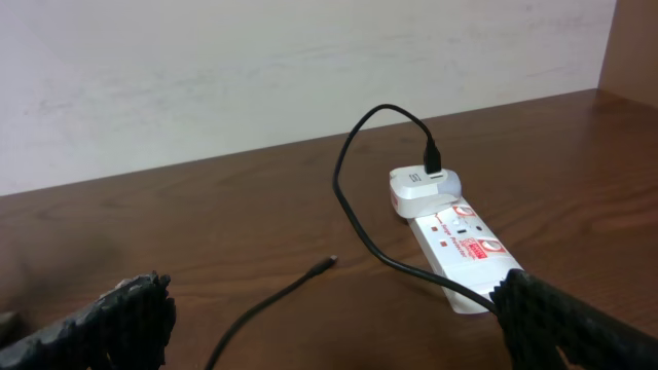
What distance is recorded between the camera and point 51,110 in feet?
1.802

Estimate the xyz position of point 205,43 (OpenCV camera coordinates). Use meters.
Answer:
(-0.189, -0.219, 0.519)

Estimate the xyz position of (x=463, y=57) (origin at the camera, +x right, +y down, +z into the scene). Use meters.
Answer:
(0.236, -0.217, 0.570)

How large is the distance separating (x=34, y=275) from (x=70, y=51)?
13.17 inches

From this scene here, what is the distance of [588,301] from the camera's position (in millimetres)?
260

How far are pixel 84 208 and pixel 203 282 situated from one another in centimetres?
32.9

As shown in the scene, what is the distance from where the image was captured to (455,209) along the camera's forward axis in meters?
0.333

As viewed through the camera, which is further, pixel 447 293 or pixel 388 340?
pixel 447 293

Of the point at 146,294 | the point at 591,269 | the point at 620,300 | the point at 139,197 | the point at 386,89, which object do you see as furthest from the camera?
the point at 386,89

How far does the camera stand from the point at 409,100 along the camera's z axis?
0.598 meters

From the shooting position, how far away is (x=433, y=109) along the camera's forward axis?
61.1 centimetres

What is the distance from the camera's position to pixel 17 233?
0.501m

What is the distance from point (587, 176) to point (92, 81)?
719 mm

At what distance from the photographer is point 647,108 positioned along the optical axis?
0.516 metres

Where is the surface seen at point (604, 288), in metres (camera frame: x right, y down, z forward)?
(0.226, 0.085, 0.268)

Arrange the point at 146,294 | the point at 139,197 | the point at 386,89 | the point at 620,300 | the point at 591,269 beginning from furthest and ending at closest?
the point at 386,89 → the point at 139,197 → the point at 591,269 → the point at 620,300 → the point at 146,294

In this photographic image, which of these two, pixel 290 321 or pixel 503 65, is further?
pixel 503 65

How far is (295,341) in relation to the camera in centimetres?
27.3

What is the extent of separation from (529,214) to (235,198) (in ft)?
1.219

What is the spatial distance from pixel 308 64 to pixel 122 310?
525 millimetres

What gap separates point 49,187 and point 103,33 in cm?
31.8

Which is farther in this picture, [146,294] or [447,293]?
[447,293]

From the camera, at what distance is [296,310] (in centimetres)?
29.8
